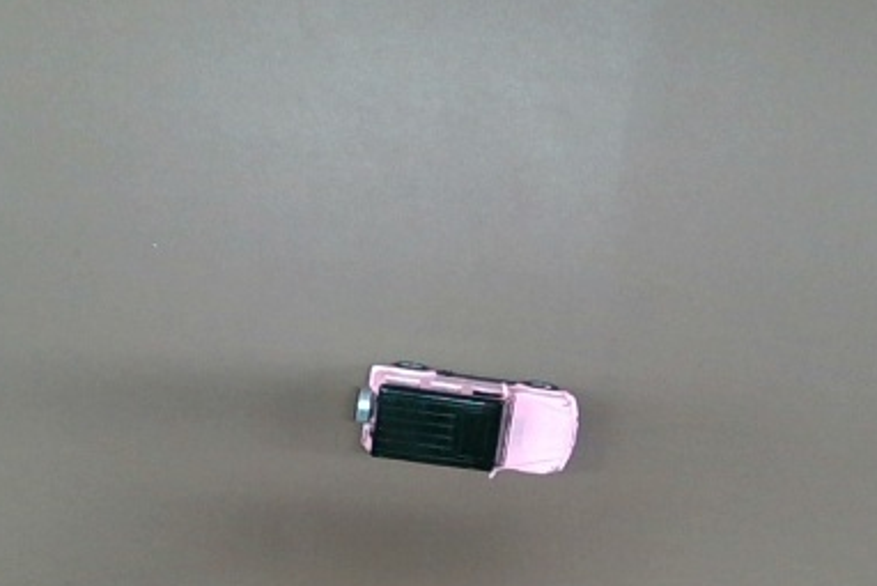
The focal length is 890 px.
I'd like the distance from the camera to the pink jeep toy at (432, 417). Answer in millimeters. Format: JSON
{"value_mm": 492}
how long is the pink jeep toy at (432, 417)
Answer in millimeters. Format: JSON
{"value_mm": 127}
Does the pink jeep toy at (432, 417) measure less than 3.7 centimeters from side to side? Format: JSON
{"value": false}
